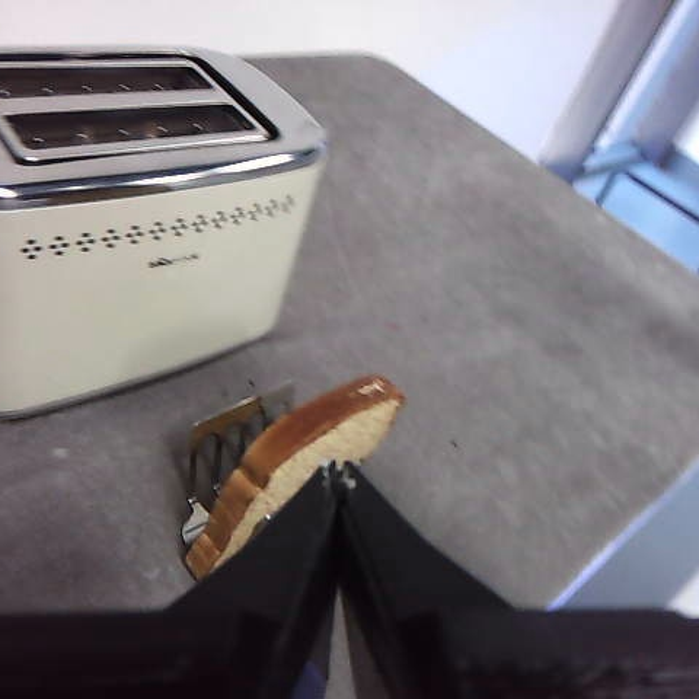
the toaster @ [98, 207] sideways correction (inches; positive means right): -4.7
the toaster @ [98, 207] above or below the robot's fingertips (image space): above
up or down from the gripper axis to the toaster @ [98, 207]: up
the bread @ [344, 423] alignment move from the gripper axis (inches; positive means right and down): 0.1, 2.9
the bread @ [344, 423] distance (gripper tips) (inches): 7.4
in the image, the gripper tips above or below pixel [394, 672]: above
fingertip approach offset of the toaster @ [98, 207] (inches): 8.8
